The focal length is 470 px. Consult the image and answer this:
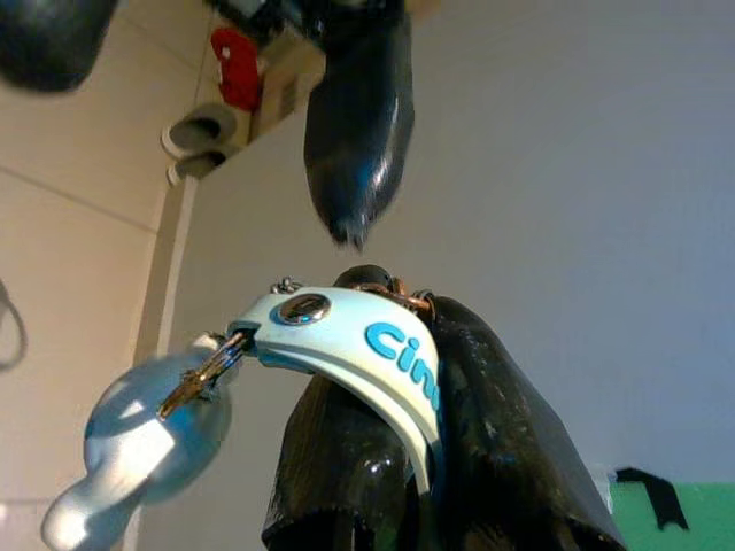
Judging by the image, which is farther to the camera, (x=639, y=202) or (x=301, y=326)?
(x=639, y=202)

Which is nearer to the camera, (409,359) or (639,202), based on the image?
(409,359)

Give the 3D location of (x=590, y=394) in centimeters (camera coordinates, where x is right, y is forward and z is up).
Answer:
(18.9, 38.3, -10.4)

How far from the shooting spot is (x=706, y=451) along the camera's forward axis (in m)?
0.322

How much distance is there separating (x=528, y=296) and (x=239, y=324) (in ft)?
1.370

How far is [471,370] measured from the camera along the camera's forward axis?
0.064 m

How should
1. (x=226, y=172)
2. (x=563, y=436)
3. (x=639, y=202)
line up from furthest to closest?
(x=226, y=172)
(x=639, y=202)
(x=563, y=436)

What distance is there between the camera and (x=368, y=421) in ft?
0.196

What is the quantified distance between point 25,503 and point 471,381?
904 mm

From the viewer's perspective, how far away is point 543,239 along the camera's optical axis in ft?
1.506

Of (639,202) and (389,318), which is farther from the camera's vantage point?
(639,202)

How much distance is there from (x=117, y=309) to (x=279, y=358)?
0.958 meters

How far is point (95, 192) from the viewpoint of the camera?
0.927m

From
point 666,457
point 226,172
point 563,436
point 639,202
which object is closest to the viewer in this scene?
point 563,436

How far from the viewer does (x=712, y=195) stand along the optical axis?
0.378 meters

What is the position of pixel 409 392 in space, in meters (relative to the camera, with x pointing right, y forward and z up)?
(0.006, 0.060, -0.016)

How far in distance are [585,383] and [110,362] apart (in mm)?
820

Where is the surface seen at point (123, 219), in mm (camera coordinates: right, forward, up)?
(-506, 956, 106)

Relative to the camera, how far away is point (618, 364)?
14.88 inches

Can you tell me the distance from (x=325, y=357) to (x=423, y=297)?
2.6 centimetres

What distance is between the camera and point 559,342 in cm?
41.4

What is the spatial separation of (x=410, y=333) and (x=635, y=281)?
0.397 metres

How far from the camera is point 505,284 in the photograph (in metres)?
0.467
